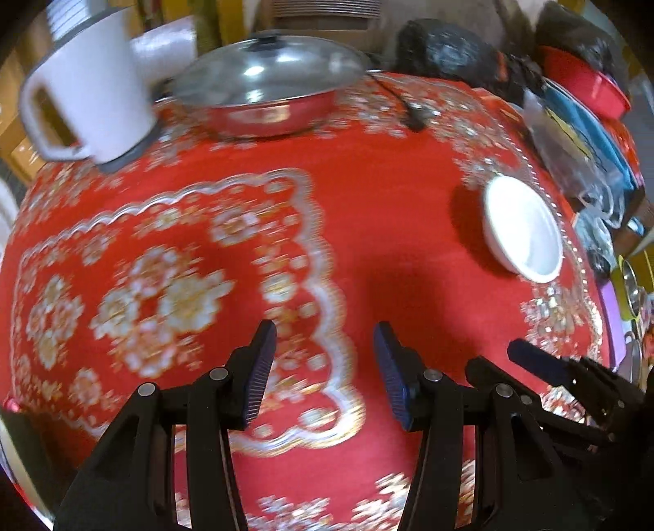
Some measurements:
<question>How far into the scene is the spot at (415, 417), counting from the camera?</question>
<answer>0.062 meters</answer>
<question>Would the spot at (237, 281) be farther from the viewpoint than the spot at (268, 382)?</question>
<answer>Yes</answer>
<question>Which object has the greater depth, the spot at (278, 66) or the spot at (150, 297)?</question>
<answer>The spot at (278, 66)</answer>
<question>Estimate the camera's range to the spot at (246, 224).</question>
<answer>0.238 meters</answer>
